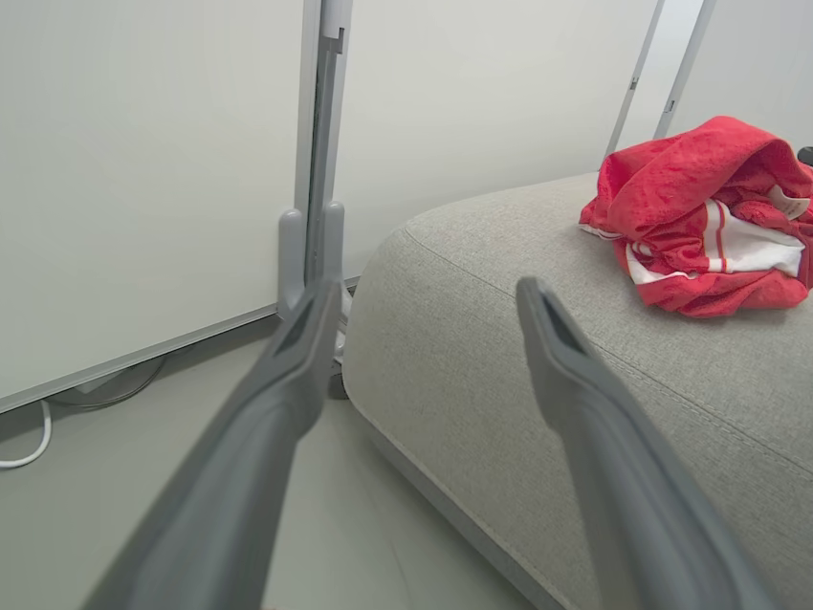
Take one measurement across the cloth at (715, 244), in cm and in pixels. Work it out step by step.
Actual size ~ 14.0 cm
Endpoints: (678, 135), (738, 308)
Apparent size = sqrt((738 - 678)**2 + (308 - 135)**2) = 183 px
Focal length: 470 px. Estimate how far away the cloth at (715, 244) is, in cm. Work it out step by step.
Depth = focal length * actual size / apparent size = 470 * 14.0 / 183 = 36.0 cm
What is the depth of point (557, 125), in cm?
117.6
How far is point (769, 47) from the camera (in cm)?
111.8
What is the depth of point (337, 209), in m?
0.76
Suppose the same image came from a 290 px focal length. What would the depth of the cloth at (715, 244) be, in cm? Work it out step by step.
Depth = focal length * actual size / apparent size = 290 * 14.0 / 183 = 22.2 cm
